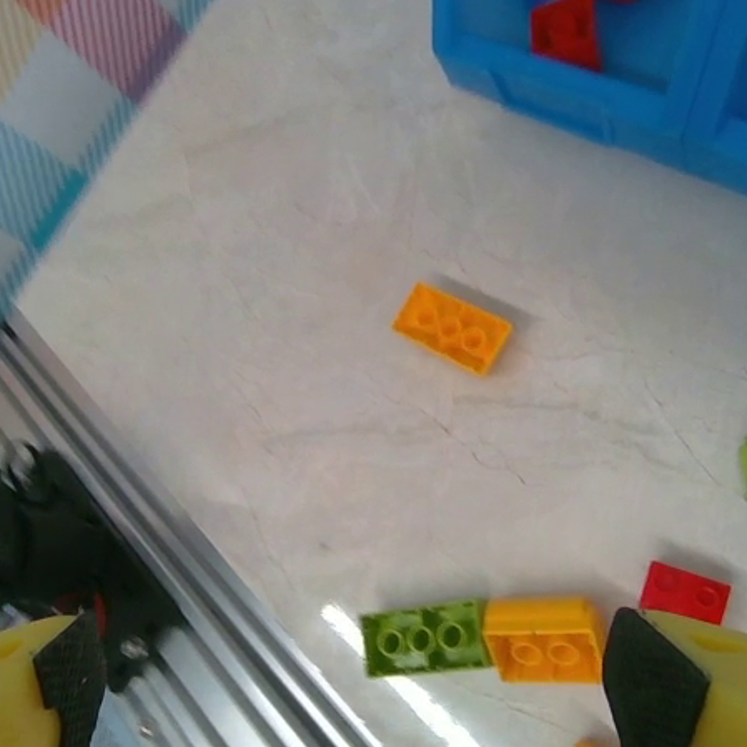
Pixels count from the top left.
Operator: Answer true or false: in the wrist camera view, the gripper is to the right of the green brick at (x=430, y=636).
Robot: false
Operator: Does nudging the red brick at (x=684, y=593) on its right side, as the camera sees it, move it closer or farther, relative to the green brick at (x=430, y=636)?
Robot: closer
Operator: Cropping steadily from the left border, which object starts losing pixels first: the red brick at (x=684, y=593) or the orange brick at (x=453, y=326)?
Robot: the orange brick
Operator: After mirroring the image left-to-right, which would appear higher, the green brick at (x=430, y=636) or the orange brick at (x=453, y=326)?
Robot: the orange brick
